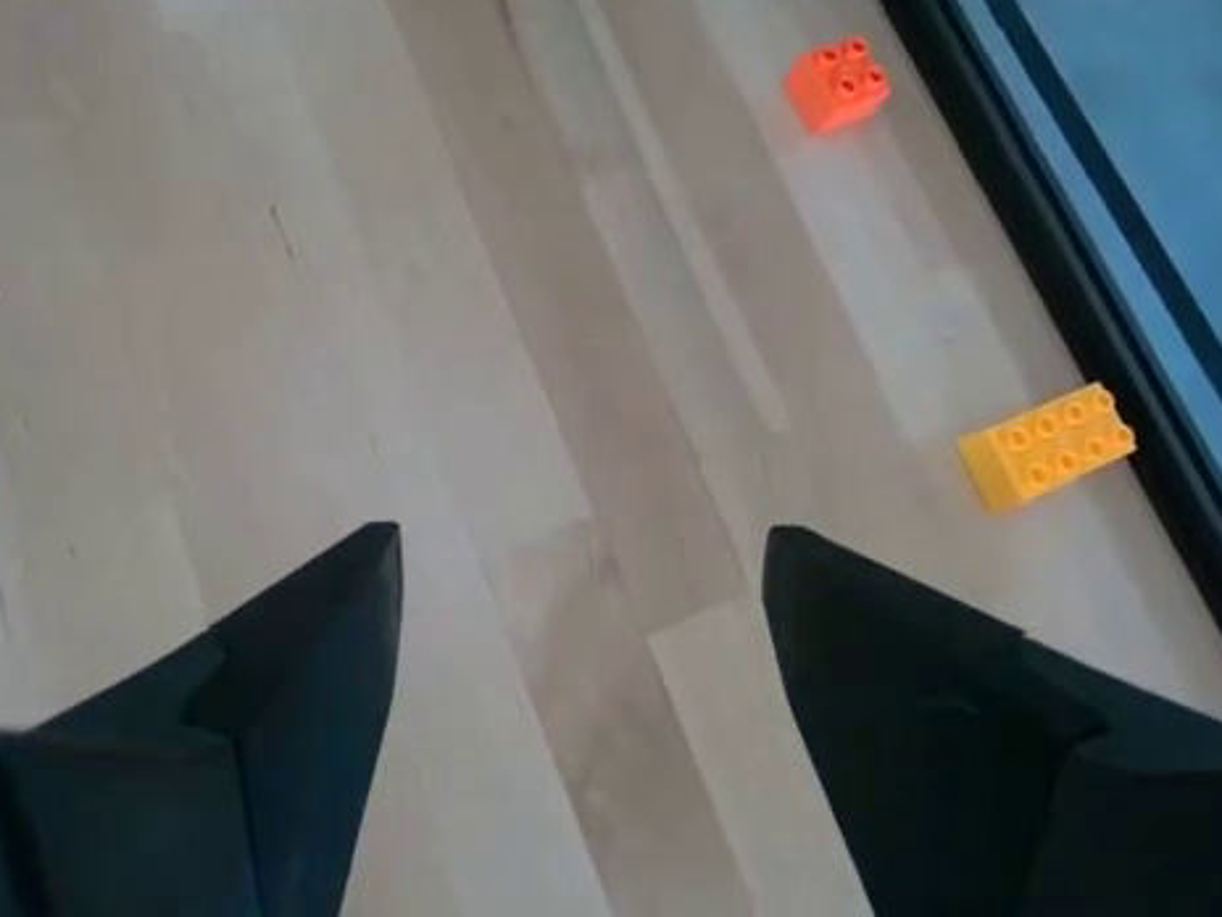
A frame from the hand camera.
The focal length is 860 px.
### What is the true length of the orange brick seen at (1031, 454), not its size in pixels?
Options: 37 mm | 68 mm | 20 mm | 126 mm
68 mm

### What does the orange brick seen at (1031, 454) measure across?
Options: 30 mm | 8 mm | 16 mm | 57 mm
30 mm

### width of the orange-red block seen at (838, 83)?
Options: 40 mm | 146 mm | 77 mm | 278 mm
40 mm

